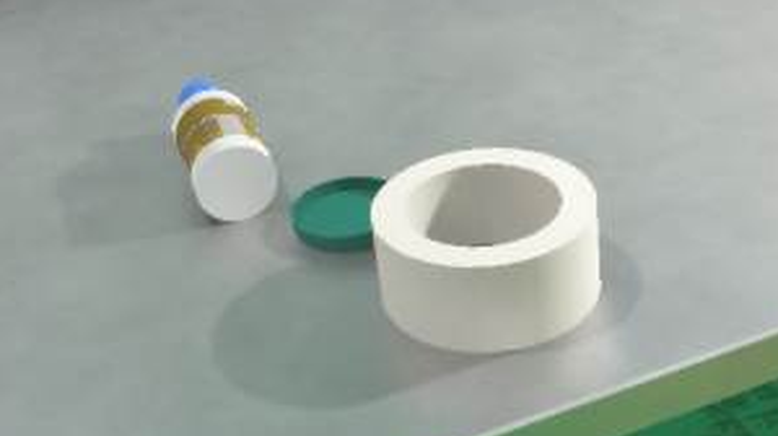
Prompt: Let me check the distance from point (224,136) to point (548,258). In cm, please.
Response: 21.9

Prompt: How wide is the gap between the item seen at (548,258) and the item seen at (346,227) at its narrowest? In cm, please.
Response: 1.6

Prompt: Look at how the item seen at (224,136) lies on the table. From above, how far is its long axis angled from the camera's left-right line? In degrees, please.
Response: 72

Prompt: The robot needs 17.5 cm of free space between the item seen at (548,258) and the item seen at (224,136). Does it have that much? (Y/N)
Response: N

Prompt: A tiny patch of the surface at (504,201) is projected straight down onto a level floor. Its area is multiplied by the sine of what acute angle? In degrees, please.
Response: 0

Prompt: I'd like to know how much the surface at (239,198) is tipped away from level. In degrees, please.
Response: 90

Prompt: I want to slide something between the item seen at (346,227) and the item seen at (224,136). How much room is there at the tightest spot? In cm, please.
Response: 1.4

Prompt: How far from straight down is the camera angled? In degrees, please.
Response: 58

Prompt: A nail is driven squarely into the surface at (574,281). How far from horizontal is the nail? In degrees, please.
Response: 0

